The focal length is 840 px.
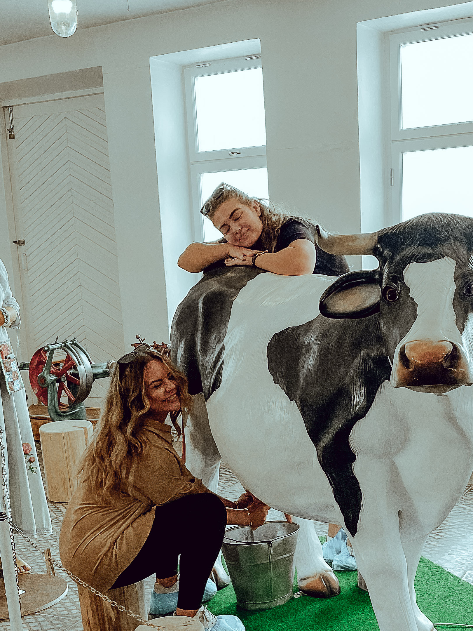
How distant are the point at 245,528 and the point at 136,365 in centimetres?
95

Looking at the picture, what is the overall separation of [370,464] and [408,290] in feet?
1.91

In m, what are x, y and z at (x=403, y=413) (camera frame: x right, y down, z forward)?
(0.46, 0.27, 2.28)

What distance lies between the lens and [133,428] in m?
2.89

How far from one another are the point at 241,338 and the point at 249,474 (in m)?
0.46

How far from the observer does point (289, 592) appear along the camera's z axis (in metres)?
3.34

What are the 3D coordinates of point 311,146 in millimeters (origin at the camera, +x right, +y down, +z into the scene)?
(514, -1141, 5862)

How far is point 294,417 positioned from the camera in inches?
101

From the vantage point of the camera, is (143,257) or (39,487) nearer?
(39,487)

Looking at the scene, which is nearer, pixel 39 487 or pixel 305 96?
pixel 39 487

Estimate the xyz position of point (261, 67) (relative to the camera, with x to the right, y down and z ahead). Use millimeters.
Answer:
(186, -1805, 6383)

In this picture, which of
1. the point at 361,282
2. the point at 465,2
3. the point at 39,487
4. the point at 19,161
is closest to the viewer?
the point at 361,282

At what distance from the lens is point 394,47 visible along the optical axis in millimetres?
6018

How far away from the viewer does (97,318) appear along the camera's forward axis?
7613mm

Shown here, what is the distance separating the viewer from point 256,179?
6779mm

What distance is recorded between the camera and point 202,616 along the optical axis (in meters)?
2.98

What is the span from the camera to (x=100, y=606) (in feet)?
9.98

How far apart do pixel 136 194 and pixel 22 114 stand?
189cm

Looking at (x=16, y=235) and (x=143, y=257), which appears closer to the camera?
(x=143, y=257)

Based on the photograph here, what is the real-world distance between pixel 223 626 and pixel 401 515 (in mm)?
1015

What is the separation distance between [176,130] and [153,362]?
4246mm

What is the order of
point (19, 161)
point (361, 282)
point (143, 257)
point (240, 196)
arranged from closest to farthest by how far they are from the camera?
point (361, 282)
point (240, 196)
point (143, 257)
point (19, 161)

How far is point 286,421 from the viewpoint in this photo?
8.48 feet
